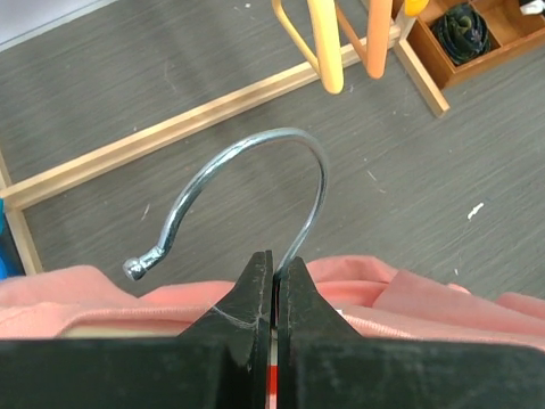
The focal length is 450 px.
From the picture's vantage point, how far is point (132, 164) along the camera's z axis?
2.026ft

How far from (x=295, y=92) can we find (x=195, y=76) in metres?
0.149

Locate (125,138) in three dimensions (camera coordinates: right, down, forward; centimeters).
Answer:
(-19.4, -8.7, 59.1)

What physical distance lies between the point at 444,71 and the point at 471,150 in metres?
0.121

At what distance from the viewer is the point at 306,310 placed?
9.3 centimetres

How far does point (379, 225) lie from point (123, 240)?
34.2cm

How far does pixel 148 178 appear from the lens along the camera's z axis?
2.011 ft

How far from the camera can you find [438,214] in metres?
0.607

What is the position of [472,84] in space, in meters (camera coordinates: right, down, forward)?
(0.302, -0.180, 0.665)

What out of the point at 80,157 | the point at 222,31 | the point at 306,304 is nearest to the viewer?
the point at 306,304

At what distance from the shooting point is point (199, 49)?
67.2cm

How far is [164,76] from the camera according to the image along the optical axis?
657 mm

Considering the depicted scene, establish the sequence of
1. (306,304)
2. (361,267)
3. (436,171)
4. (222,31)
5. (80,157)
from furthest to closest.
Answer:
(222,31) → (436,171) → (80,157) → (361,267) → (306,304)

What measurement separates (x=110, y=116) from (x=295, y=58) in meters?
0.282

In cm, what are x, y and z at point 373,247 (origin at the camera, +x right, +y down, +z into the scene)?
(13.5, 5.8, 59.2)

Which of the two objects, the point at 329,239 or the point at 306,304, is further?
the point at 329,239

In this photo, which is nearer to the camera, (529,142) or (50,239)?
(50,239)

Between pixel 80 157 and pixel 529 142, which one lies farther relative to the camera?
pixel 529 142

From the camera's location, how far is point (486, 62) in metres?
0.634

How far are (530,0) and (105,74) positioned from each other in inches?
24.78

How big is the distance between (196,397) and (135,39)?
0.722 meters

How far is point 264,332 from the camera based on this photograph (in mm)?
84

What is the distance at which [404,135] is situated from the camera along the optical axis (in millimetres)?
640
